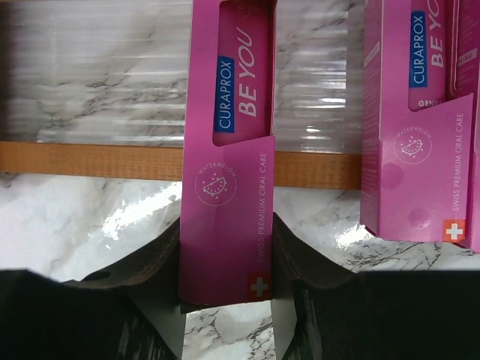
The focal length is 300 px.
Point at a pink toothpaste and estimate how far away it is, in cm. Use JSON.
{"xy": [427, 86], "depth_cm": 12.5}
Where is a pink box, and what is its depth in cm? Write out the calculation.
Position in the image: (229, 151)
Opposite edges: (184, 151), (274, 153)
Size in pixels = √((274 − 184)² + (153 − 151)²) = 90 px
Actual size ≈ 3.4 cm
Distance = focal length × actual size / size in pixels = 300 × 3.4 / 90 = 11.3 cm
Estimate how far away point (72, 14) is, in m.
0.192
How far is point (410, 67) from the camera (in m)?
0.124
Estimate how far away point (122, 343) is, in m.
0.063
